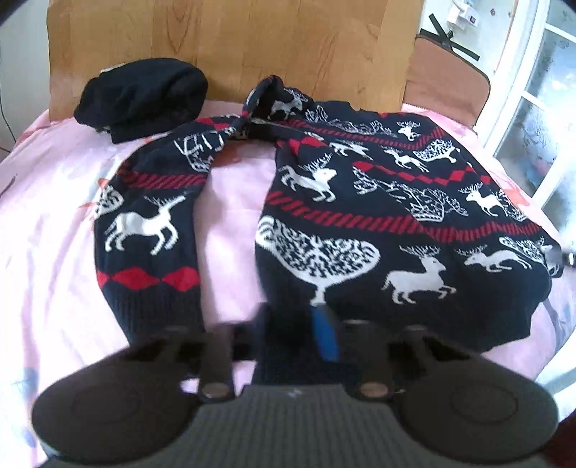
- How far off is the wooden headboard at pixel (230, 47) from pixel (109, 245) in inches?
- ~16.9 inches
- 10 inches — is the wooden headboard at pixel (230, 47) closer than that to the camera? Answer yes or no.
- no
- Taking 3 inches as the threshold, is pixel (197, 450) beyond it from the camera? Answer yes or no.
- no
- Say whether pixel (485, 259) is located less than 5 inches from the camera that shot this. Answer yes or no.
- no
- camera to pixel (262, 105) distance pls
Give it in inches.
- ~13.6 inches
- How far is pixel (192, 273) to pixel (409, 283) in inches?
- ~6.2 inches
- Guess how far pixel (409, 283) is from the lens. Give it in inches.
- ~7.5 inches
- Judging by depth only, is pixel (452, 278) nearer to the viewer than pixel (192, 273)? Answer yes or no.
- no
